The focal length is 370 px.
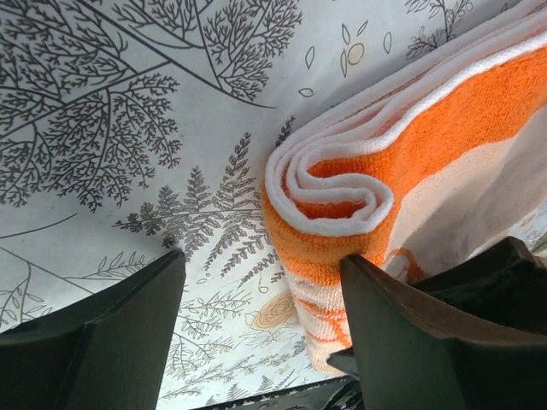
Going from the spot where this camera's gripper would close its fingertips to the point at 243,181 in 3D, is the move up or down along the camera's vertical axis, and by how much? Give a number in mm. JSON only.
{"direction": "up", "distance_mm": 30}

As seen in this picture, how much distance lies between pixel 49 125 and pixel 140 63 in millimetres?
28

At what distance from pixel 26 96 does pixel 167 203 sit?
54 millimetres

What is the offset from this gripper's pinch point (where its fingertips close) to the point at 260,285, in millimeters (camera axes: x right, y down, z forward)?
(-2, 23, 50)

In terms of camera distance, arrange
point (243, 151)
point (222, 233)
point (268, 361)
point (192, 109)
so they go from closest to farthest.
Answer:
1. point (192, 109)
2. point (243, 151)
3. point (222, 233)
4. point (268, 361)

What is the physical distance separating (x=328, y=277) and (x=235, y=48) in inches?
3.59

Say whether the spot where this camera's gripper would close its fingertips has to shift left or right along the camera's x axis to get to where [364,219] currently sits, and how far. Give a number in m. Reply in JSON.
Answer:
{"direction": "right", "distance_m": 0.036}

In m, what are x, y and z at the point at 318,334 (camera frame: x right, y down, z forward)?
(0.023, 0.066, 0.186)

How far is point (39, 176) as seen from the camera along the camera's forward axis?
0.320 ft

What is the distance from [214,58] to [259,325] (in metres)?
0.177

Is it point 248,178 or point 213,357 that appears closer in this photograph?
point 248,178

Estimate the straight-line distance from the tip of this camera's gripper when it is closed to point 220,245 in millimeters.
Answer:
20

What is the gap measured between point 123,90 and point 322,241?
0.078 m

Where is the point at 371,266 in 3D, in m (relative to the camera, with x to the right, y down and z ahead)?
(0.032, 0.020, 0.122)

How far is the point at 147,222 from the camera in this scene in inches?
5.05

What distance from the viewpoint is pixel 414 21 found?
13.1cm

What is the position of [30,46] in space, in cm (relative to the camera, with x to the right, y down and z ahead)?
(-5.3, -3.4, 7.8)

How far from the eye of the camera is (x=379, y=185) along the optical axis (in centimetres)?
12.6

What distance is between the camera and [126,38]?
0.285 ft

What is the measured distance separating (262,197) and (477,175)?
0.123 metres

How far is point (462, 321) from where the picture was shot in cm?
7.8

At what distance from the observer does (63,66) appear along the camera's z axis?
8.4 cm

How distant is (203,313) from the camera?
18.8 centimetres

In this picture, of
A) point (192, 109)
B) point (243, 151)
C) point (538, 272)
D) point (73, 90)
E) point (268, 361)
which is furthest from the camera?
point (268, 361)

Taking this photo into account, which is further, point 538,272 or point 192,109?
point 538,272

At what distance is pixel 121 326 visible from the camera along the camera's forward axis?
0.086 meters
